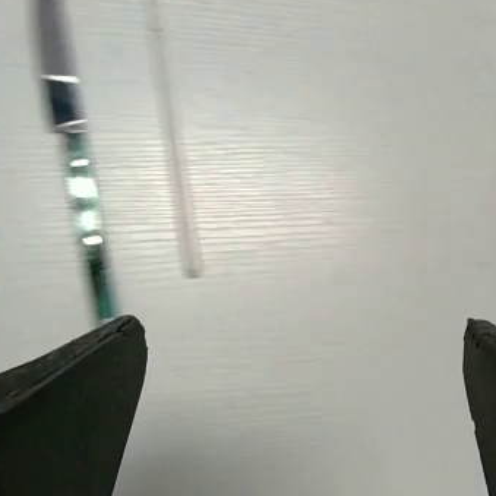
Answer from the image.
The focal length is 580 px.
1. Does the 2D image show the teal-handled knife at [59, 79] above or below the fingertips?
above
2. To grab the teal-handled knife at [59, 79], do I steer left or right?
left
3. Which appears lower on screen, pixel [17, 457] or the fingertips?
pixel [17, 457]
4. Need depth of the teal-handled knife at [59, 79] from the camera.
323 millimetres
